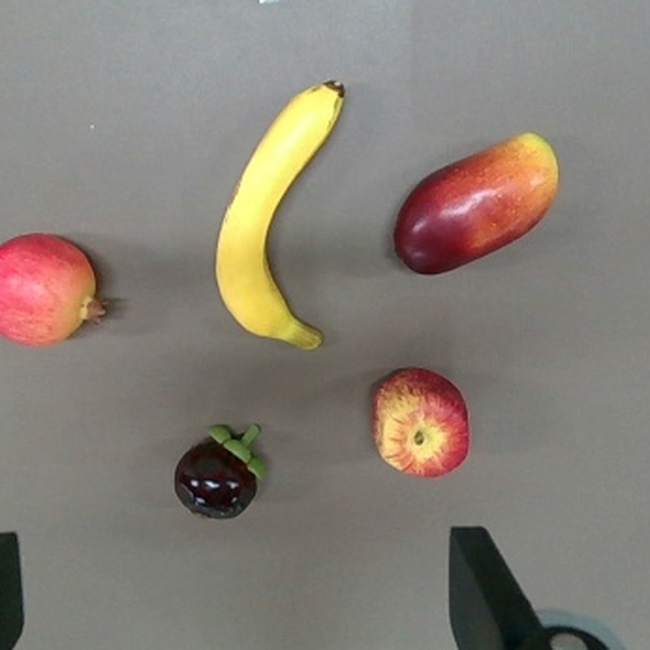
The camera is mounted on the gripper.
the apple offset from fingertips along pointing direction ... 0.33 m
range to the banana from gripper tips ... 0.34 m
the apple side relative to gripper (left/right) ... right
